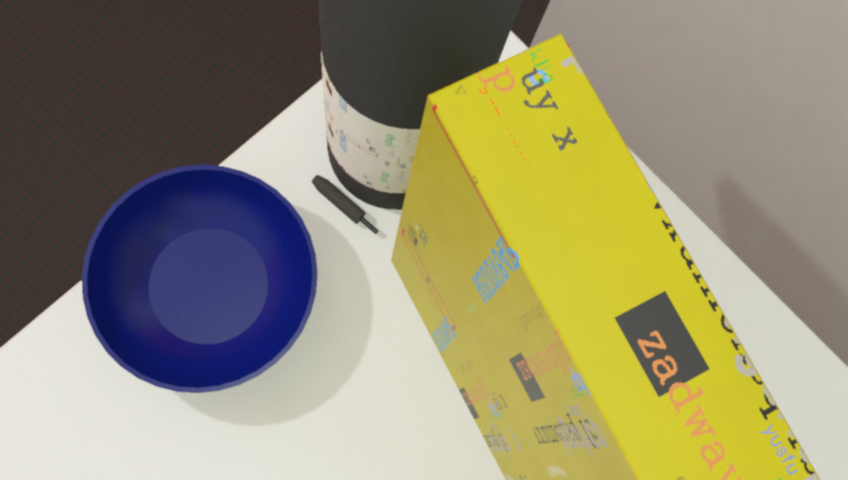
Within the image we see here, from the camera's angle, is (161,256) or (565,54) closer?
(565,54)

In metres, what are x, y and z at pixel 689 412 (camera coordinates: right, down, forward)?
(0.087, 0.056, 0.314)

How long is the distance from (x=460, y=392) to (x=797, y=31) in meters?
0.410

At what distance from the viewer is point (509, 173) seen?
327 mm

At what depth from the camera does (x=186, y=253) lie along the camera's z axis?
595mm

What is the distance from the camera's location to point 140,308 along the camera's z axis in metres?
0.582

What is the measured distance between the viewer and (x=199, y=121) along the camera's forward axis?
4.373ft

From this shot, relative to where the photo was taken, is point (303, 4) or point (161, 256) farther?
point (303, 4)

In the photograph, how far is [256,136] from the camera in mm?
620

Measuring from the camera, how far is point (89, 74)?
1335 millimetres

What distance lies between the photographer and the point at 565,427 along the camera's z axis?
1.213ft

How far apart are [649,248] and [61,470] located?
1.310 feet

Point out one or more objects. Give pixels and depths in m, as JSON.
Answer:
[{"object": "plug", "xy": [341, 201], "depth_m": 0.604}]

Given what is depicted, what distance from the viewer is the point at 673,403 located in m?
0.314

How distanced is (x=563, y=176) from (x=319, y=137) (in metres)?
0.319

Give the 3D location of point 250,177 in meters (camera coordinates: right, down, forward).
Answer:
(-0.104, -0.038, 0.576)

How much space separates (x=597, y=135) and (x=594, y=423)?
0.325 feet

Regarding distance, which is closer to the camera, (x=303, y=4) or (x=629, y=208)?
(x=629, y=208)
